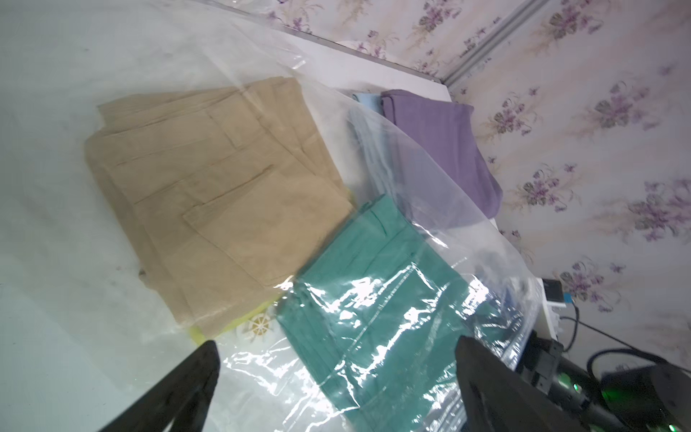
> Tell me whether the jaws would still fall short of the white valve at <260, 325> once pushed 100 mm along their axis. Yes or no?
yes
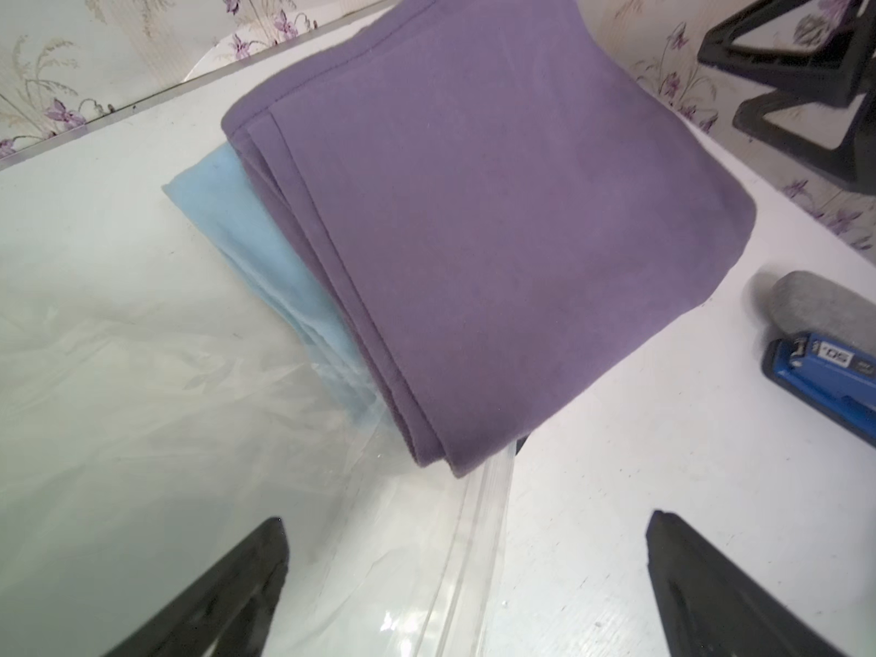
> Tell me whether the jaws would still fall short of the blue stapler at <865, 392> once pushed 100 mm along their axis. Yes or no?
yes
